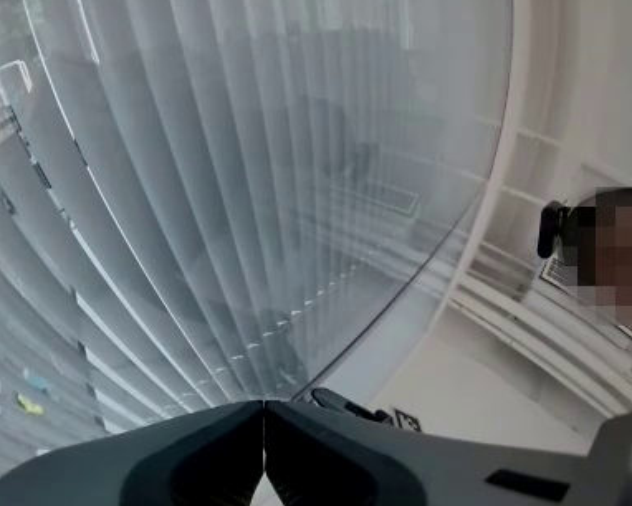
Q: How far back from the lens is the surface at (419, 70)?
A: 10.6 inches.
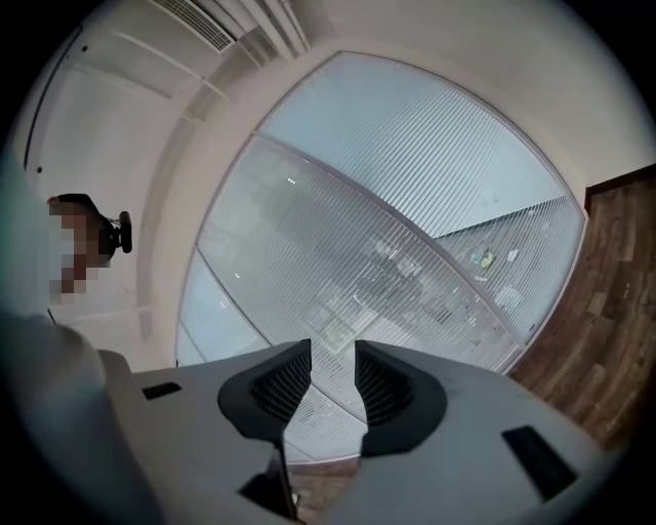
Q: How far back from the lens is the surface at (248, 235)?
A: 33.9 inches.
